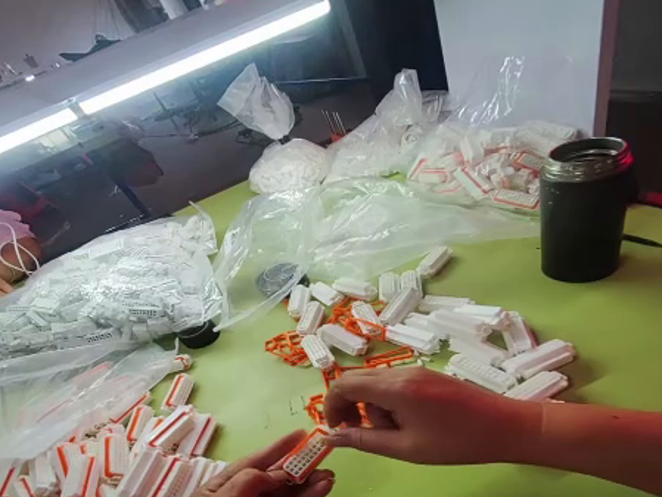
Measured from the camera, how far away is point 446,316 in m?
0.431

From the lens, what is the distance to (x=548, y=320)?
44.4cm

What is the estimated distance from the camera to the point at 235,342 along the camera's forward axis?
535 millimetres

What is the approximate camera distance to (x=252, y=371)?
0.481 metres

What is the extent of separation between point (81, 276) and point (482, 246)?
0.485 metres

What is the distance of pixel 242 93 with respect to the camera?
842 mm

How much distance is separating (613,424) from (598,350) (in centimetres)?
16.6

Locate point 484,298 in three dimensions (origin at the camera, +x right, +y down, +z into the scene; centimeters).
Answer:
(15.4, 7.0, 49.5)

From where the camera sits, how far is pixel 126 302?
0.537 m

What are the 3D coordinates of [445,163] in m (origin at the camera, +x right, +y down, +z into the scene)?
(0.135, -0.127, 0.631)

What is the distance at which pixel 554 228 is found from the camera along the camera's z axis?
0.457m

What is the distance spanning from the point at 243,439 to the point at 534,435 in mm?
261

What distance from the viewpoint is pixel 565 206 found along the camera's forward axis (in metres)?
0.439

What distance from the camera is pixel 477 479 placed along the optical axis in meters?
0.306

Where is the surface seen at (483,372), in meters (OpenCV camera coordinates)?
(0.125, 0.136, 0.386)
